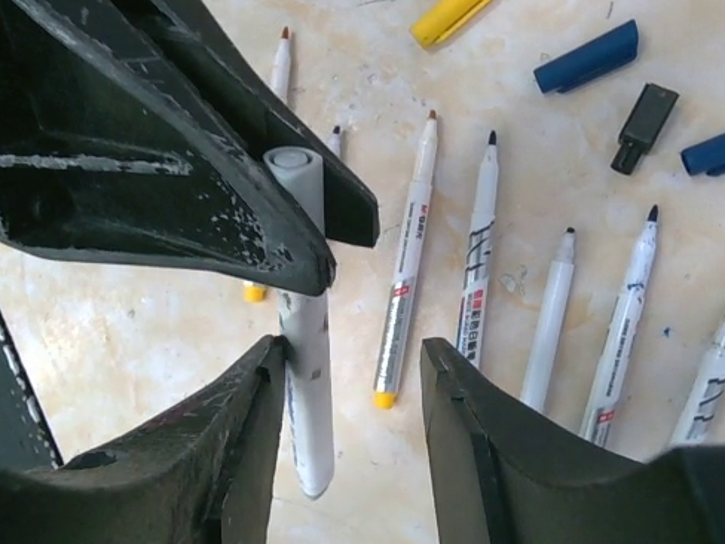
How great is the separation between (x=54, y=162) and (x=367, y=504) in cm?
20.4

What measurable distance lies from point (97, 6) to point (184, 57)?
0.02 metres

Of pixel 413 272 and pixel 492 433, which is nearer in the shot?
pixel 492 433

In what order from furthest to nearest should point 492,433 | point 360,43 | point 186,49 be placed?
1. point 360,43
2. point 186,49
3. point 492,433

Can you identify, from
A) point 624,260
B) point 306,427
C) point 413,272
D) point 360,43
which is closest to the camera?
point 306,427

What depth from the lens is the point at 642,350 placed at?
22.7 centimetres

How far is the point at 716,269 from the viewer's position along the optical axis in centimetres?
21.8

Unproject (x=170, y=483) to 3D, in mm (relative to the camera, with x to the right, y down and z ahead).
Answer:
(-21, 23, 64)

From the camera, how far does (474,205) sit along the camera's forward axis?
247mm

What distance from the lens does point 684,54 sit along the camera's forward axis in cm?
22.6

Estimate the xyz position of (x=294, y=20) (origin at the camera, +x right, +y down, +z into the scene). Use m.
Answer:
(-0.034, -0.126, 0.290)

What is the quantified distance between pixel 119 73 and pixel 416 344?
182mm

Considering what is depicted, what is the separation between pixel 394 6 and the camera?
0.889ft

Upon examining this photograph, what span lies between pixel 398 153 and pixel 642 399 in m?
0.15

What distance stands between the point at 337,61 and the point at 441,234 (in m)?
0.10

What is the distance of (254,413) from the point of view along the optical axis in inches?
4.19

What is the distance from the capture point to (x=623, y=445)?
22.8 centimetres

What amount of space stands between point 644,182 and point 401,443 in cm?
15.0

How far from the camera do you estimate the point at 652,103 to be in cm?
21.8

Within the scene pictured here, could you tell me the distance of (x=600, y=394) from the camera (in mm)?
223

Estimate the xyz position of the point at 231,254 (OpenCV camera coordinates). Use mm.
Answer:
(-28, -4, 126)

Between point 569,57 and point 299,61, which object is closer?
point 569,57

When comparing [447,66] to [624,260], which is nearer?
[624,260]
